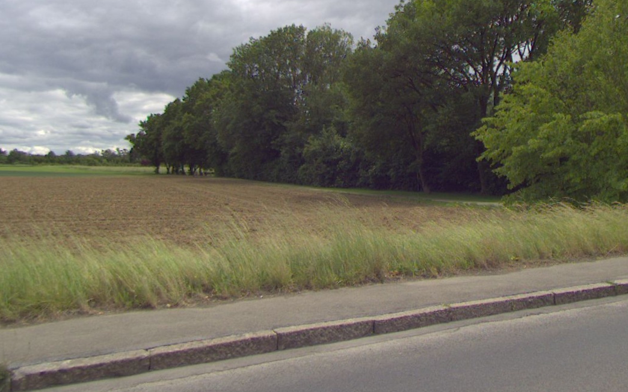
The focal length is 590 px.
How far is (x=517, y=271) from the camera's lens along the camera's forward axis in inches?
325

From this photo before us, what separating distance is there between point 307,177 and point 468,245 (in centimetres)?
6613

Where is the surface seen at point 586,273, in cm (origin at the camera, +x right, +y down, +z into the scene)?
(368, 100, 787)

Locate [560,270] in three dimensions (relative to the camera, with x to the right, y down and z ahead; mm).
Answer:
(3414, 996, 8108)

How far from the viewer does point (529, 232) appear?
31.4ft

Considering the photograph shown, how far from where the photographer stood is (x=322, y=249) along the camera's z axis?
7.98m

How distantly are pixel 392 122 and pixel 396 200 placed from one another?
1269 cm

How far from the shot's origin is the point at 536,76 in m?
21.2

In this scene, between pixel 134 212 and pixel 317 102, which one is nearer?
pixel 134 212

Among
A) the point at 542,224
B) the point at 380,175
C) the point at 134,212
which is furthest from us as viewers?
the point at 380,175

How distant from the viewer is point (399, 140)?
59.7 metres

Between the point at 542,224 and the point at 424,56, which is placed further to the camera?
the point at 424,56

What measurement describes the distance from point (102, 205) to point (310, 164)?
37.4 metres

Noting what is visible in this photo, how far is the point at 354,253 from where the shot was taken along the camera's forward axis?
26.6 feet

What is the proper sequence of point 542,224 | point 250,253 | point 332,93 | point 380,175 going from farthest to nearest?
point 332,93 > point 380,175 > point 542,224 > point 250,253

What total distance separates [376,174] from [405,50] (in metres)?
20.1

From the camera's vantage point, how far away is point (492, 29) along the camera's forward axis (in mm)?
43624

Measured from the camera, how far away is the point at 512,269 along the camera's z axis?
8.41 meters

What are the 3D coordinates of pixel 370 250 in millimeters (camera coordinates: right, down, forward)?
(771, 698, 8032)

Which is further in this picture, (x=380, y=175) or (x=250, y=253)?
(x=380, y=175)

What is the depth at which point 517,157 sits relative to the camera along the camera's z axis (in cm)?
2013

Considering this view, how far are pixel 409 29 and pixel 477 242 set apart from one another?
135ft

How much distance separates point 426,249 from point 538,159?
1437 cm
